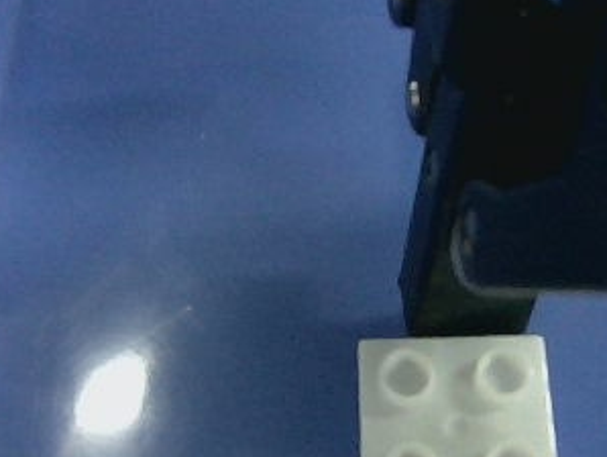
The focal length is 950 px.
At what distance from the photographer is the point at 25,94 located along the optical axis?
217 mm

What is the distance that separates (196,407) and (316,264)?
0.037 metres

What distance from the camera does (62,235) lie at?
0.200 m

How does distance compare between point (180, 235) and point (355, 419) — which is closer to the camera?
point (355, 419)

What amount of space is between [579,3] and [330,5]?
0.450 ft

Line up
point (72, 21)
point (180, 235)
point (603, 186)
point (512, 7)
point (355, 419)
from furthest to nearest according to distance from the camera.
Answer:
point (72, 21), point (180, 235), point (355, 419), point (512, 7), point (603, 186)

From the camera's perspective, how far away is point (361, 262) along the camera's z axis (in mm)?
192

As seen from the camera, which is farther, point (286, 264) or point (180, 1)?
point (180, 1)

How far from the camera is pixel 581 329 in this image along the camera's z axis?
18.2cm

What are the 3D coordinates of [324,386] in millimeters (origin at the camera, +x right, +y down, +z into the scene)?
(4, 30, 181)

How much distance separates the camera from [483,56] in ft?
0.350

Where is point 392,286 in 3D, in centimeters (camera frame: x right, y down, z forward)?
(1.8, 1.2, 18.9)

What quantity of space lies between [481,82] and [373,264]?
0.281 feet

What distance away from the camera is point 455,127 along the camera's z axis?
11.5 centimetres

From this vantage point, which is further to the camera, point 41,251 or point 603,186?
point 41,251

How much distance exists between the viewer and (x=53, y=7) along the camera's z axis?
0.227 metres

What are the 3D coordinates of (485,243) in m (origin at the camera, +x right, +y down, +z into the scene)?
(0.022, 0.002, 0.111)

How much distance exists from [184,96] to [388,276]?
6.2 cm

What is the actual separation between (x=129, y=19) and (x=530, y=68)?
0.137 meters

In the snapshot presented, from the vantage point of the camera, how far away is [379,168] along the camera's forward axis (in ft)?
0.662

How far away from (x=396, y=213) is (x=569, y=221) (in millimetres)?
110

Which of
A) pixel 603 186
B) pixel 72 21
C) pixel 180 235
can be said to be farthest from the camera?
pixel 72 21

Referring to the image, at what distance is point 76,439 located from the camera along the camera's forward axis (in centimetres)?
18.0
